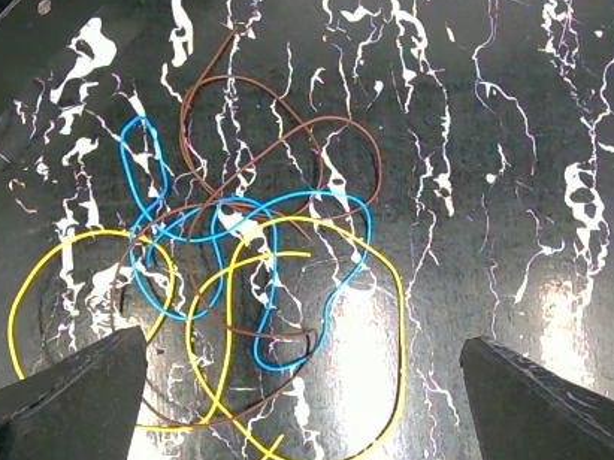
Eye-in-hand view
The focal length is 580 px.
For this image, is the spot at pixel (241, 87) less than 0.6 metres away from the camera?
yes
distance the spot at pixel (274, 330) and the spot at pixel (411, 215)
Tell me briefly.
Best guess: 0.109 metres.
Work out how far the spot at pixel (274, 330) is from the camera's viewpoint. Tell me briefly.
About 0.339 metres from the camera.
